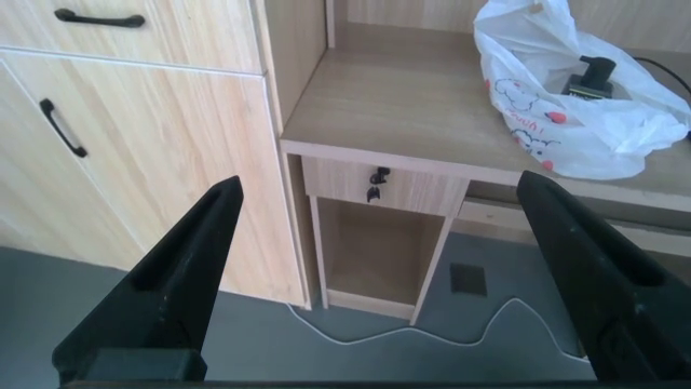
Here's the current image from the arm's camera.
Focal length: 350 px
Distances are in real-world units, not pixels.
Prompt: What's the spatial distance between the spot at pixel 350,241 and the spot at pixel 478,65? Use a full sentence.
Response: The direct distance between the spot at pixel 350,241 and the spot at pixel 478,65 works out to 57.4 centimetres.

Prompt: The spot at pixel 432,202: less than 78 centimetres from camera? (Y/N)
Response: Y

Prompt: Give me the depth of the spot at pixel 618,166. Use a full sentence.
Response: The distance between the lens and the spot at pixel 618,166 is 48.0 centimetres.

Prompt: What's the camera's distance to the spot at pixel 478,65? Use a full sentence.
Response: In camera coordinates, the spot at pixel 478,65 has a depth of 68.2 centimetres.

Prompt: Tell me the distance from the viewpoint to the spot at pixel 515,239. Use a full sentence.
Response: The spot at pixel 515,239 sits 114.4 centimetres from the camera.

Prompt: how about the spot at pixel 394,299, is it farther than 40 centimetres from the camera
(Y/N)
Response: Y

